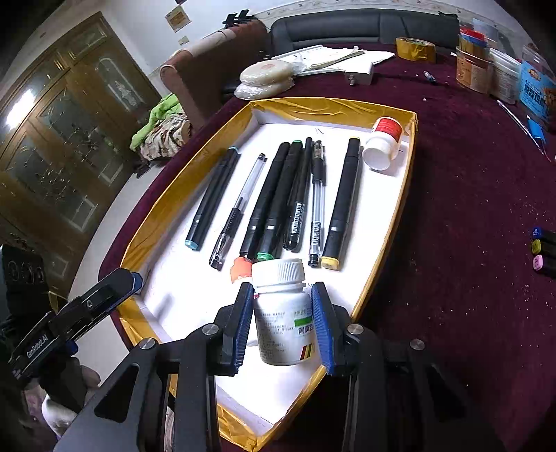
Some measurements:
At what distance from the camera does point (351, 85) appear?
(a) 91.3 centimetres
(b) 28.7 centimetres
(c) 51.2 centimetres
(d) 163.1 centimetres
=> (b)
Is point (435, 297) out past 8 centimetres from the camera?
(a) No
(b) Yes
=> (b)
delta depth point (361, 95) vs point (334, 400)?
(a) 33.0 centimetres
(b) 10.3 centimetres
(c) 15.2 centimetres
(d) 22.4 centimetres
=> (c)
Point (165, 278) further away than point (142, 331)?
(a) No
(b) Yes
=> (b)
Taking depth into account, what's the distance between point (435, 297) and point (142, 331)?
(a) 16.5 centimetres
(b) 25.0 centimetres
=> (b)
Distance of point (443, 141) from the lens?
(a) 17.8 centimetres
(b) 8.7 centimetres
(c) 36.4 centimetres
=> (a)
